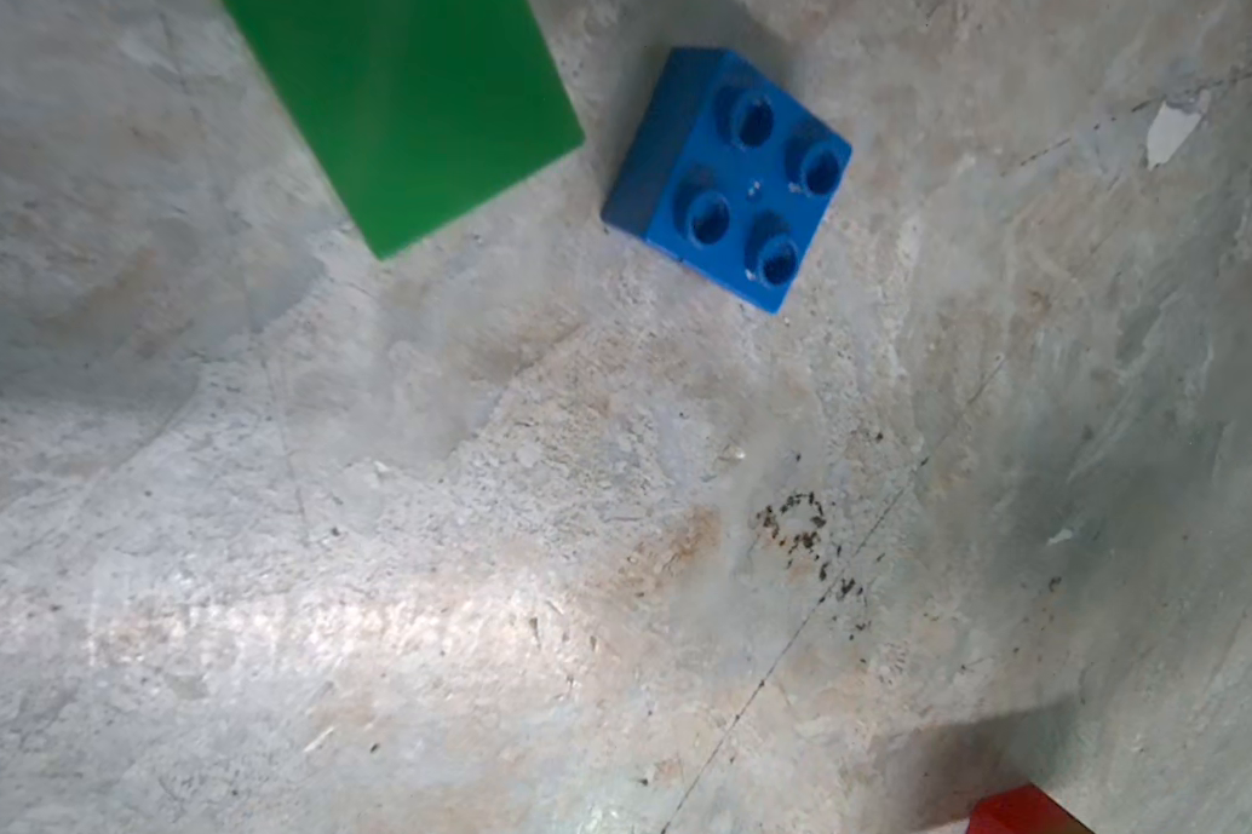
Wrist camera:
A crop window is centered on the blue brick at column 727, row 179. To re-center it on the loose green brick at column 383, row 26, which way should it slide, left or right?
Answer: left
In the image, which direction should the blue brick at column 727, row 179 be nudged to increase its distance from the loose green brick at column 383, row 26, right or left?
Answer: right
